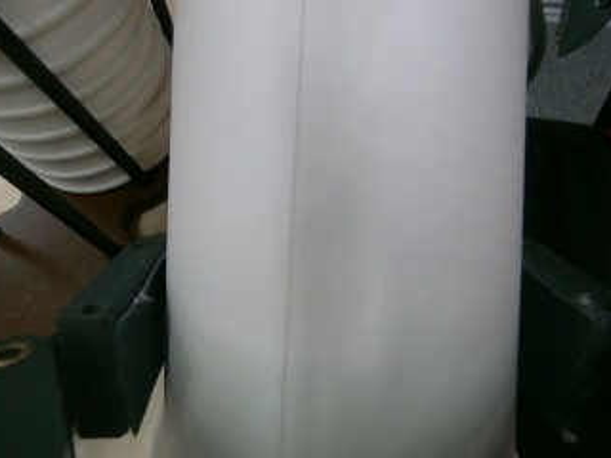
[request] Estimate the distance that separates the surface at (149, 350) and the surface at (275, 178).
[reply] 41 mm
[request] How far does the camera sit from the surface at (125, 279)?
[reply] 73 mm
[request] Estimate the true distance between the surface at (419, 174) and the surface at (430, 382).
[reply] 32 mm
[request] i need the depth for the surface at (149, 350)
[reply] 75 mm
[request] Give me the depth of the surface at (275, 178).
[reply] 62 mm
